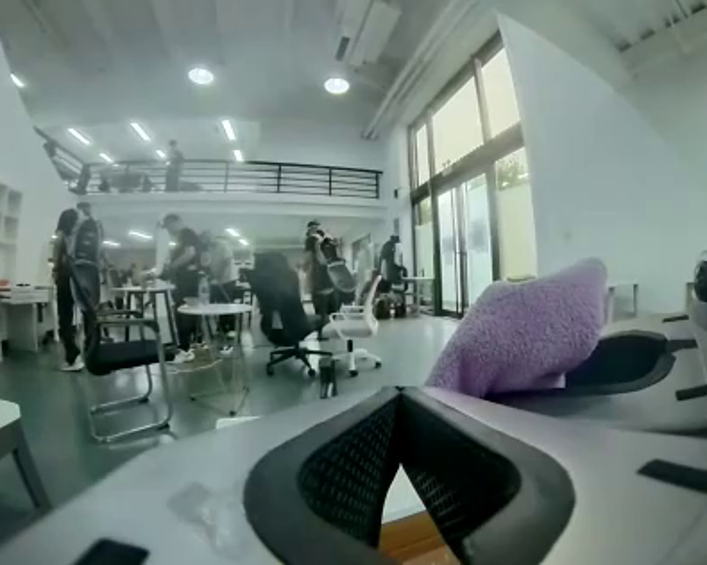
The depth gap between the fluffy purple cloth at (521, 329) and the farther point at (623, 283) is 1.36 meters.
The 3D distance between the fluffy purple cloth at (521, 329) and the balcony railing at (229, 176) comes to 6.20 meters.
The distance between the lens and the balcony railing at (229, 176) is 5.23 meters.
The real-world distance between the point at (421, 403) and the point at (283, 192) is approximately 5.88 meters.
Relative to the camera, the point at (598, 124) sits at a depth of 1.45 meters.
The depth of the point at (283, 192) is 5.44 meters.
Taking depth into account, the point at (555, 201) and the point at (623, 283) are 0.98 meters apart.
